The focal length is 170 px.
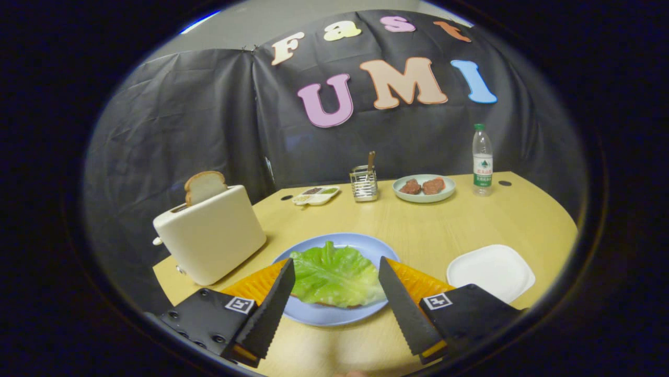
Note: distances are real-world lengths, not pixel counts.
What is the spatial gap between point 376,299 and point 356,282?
1.60 inches

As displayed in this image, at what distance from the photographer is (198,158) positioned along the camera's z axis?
24.99 inches

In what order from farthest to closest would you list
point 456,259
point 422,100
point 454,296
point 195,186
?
point 422,100 → point 195,186 → point 456,259 → point 454,296

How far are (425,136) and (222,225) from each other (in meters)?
0.846

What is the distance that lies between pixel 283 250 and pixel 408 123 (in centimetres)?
77.3

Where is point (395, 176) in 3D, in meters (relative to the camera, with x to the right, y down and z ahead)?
(0.286, -0.108, 0.817)

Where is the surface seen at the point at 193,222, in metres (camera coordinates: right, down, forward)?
(-0.253, 0.055, 0.215)

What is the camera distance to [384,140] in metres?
0.768

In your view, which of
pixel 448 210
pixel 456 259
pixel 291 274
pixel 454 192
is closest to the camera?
pixel 291 274

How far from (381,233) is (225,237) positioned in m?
0.326

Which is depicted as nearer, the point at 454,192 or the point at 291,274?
the point at 291,274

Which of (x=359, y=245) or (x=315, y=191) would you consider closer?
(x=359, y=245)

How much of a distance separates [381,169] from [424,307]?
81.6 centimetres

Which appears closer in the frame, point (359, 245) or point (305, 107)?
point (359, 245)

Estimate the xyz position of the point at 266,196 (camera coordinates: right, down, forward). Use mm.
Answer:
(-444, 7, 989)

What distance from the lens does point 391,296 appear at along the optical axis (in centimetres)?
10.1

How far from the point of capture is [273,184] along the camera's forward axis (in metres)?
1.023

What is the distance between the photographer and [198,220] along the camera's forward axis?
22.6cm

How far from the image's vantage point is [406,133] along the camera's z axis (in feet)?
2.347

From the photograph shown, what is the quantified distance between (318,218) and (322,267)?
254 millimetres

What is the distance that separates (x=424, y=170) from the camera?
755 mm

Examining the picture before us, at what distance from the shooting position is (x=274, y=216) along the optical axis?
0.566m

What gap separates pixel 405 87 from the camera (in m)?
0.612
